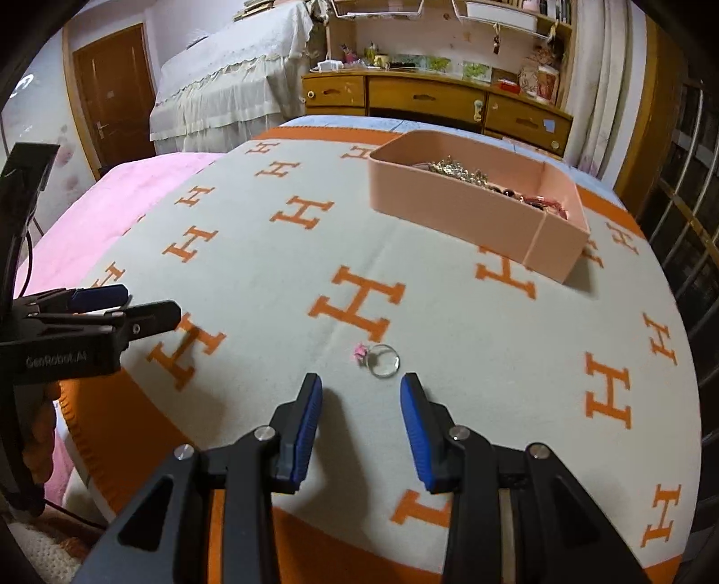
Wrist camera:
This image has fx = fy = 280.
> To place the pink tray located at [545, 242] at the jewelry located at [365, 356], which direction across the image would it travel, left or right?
Left.
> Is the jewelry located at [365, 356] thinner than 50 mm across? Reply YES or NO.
YES.
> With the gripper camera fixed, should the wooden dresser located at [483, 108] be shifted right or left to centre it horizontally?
Left.
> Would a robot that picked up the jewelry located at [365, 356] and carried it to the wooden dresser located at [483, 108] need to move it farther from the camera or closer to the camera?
Farther.
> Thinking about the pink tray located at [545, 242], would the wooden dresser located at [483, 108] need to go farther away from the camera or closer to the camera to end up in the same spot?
Closer.
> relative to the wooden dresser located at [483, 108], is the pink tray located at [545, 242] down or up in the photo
Down.
